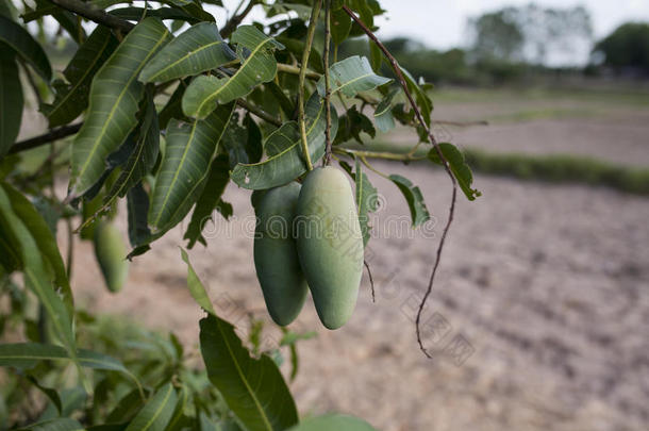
In the real world, the longest dimension of the mango leaf at pixel x=113, y=103 is about 16.0 cm.
The width across the green mango at pixel x=329, y=245 works out to 5.5 cm.
The span of the green mango at pixel x=329, y=245 along its longest direction is 14.2 cm.
